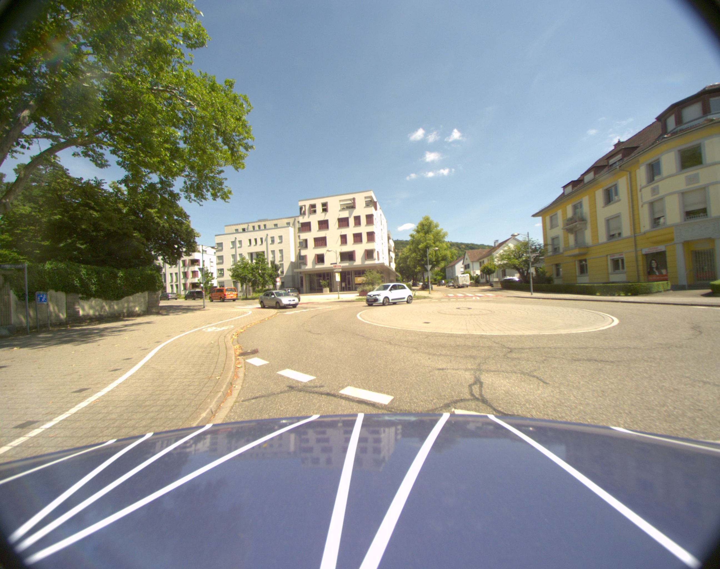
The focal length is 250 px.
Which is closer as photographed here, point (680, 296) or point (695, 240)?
point (680, 296)

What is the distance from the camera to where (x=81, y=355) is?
23.0 feet

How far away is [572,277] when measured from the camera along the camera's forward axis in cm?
2989

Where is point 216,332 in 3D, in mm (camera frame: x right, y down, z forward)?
(-5597, 1751, 9777)

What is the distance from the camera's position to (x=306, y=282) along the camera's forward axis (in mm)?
43929

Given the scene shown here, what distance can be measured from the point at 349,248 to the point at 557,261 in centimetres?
2909

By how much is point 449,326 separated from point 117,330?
1518cm

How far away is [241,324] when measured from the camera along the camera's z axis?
11998 millimetres

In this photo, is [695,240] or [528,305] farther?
[695,240]

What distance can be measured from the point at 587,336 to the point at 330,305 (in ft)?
56.1

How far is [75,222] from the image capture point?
18943mm

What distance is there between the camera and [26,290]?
40.0 feet

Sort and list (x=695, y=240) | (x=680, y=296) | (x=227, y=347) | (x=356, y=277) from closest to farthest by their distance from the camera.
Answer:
(x=227, y=347), (x=680, y=296), (x=695, y=240), (x=356, y=277)

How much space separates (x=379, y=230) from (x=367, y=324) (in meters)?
38.7

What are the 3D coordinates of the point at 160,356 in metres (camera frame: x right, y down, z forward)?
(-5.18, 1.76, 6.51)

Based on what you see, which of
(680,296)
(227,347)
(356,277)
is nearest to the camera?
(227,347)

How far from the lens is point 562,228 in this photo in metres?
31.5

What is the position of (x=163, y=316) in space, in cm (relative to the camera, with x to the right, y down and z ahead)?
(-1354, 200, 1731)

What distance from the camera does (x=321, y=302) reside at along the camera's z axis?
85.7 feet

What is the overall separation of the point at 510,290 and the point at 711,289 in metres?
16.4

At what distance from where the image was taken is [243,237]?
5409 cm

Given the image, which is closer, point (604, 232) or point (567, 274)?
point (604, 232)

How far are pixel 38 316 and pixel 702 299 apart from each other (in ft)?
110
